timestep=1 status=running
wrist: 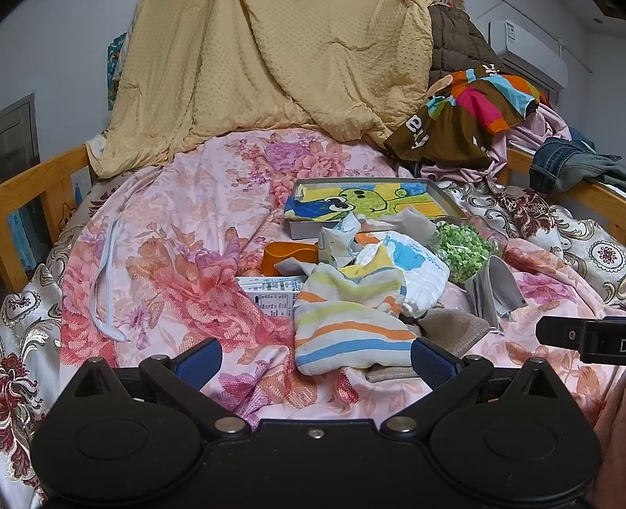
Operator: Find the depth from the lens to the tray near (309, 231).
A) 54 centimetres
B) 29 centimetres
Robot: A
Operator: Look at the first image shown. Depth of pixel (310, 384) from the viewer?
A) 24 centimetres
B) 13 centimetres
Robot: A
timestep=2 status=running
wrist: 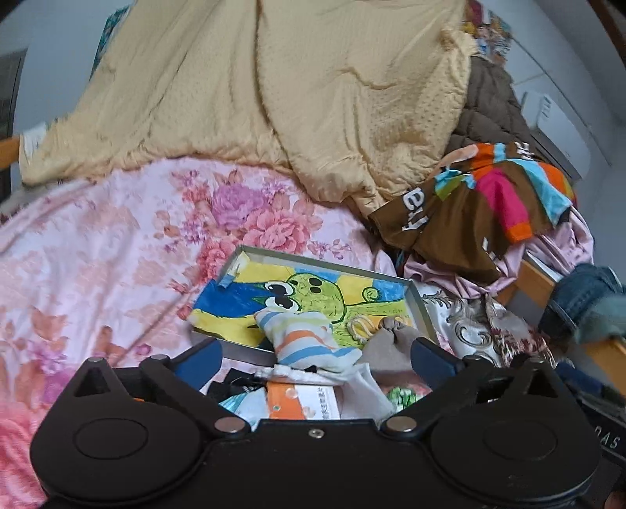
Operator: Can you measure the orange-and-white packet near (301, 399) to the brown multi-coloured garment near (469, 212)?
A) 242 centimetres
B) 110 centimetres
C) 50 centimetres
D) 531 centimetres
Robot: C
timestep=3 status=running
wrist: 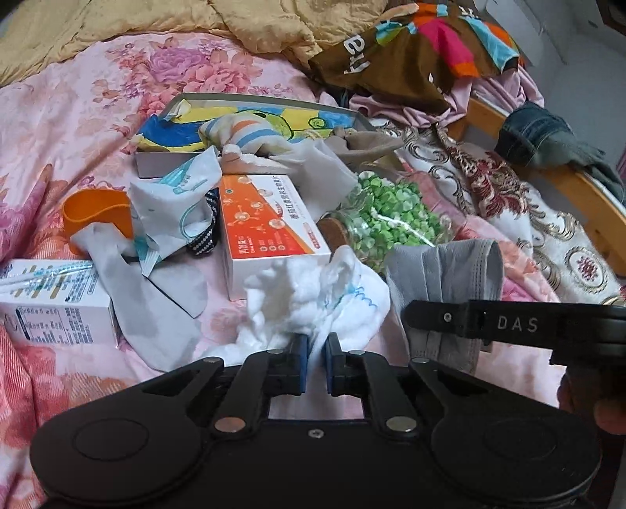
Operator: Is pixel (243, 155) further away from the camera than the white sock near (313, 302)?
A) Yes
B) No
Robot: A
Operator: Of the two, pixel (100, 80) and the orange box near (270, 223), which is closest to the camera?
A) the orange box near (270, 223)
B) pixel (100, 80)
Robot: A
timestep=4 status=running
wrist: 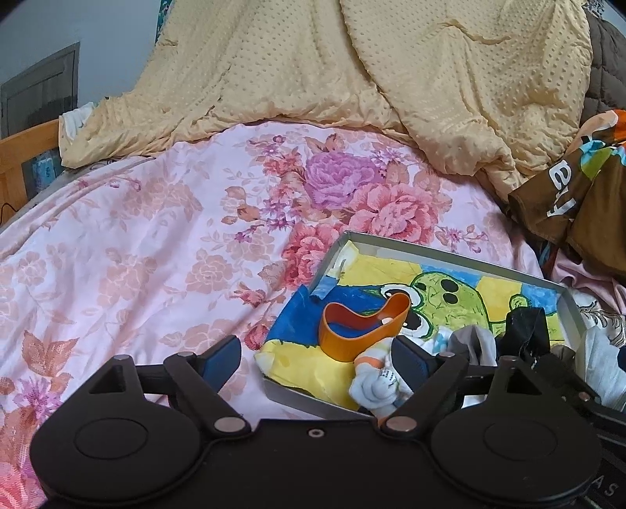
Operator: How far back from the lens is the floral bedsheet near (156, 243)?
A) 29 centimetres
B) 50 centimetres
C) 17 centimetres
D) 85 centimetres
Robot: A
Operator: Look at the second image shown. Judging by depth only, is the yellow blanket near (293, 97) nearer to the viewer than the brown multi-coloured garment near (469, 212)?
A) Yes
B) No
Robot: B
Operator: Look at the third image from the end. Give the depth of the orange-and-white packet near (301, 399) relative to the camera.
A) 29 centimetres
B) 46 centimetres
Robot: A
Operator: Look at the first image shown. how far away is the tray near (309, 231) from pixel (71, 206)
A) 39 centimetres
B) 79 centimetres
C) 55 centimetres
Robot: C
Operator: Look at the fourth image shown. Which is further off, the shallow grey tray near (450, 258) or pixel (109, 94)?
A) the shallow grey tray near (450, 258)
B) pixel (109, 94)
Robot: B
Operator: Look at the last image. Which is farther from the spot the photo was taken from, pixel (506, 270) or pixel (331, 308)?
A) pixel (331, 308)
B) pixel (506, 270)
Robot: B
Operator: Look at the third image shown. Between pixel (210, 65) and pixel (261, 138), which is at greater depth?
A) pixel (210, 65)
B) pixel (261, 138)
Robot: A
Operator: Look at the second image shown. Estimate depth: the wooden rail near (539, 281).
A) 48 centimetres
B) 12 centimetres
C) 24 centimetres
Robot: A
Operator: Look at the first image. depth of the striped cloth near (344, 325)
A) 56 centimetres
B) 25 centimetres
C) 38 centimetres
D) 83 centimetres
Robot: B
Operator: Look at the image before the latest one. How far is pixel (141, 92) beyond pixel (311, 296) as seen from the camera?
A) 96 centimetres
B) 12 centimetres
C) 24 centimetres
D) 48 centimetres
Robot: C
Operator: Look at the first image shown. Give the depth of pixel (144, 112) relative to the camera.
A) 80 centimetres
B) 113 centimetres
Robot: A
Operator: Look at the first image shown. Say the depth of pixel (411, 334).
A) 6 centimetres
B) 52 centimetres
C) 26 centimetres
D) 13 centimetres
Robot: C
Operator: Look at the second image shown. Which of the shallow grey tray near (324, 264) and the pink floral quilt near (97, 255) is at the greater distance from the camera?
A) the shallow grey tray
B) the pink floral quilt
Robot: A
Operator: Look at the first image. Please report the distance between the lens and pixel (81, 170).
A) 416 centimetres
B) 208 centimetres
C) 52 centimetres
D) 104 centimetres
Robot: C
